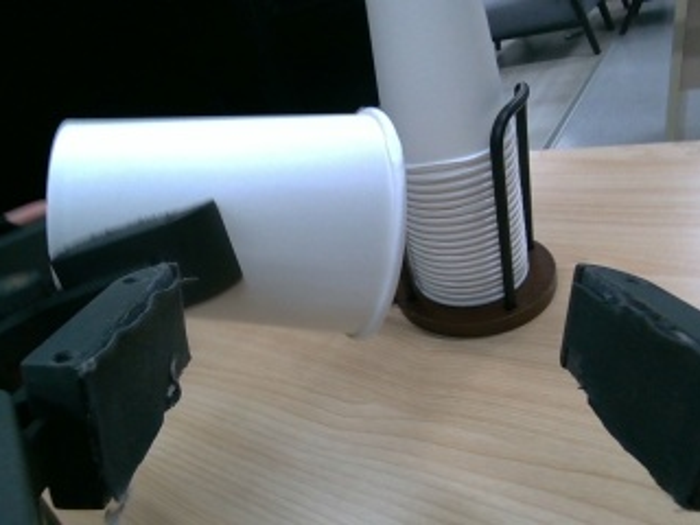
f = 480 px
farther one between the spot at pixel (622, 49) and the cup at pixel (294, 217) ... the spot at pixel (622, 49)
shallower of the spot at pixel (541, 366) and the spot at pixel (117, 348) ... the spot at pixel (117, 348)
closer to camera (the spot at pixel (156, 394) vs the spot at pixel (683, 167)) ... the spot at pixel (156, 394)
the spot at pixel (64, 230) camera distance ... 0.114 m
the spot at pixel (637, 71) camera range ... 2.415 m
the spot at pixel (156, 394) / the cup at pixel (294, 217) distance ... 0.061 m
